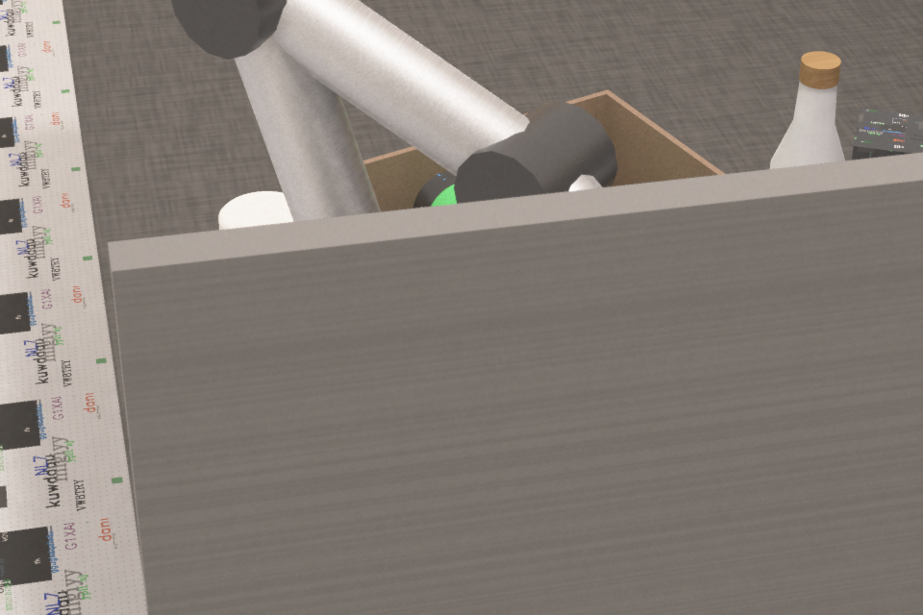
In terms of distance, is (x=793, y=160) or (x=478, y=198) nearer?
(x=478, y=198)

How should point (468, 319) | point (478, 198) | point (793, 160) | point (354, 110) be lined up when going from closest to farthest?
1. point (468, 319)
2. point (478, 198)
3. point (793, 160)
4. point (354, 110)

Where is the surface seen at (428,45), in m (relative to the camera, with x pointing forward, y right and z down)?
(2.087, -0.034, -0.266)

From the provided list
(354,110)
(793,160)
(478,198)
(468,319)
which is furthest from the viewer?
(354,110)

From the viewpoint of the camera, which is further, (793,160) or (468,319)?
(793,160)

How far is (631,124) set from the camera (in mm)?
1730

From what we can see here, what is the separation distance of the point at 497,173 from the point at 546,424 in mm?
479

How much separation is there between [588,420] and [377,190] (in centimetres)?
87.1

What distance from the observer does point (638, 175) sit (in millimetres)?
1743

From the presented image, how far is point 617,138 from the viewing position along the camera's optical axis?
1756 millimetres

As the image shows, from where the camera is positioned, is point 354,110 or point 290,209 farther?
point 354,110

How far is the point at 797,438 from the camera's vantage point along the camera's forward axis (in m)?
0.849

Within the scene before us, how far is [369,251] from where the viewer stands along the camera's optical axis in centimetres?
75.2

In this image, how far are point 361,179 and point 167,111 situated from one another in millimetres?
672

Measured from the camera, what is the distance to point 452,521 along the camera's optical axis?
2.731 ft

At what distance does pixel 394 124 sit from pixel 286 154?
77 mm

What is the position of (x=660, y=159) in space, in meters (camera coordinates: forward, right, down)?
(1.707, 0.165, -0.123)

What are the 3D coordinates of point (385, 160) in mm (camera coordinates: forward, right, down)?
(1659, -62, -118)

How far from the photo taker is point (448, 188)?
1.636 m

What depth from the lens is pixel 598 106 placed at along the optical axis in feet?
5.751

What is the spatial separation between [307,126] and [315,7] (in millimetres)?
79

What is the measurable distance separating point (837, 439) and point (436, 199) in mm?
812

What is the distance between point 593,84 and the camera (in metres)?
2.021
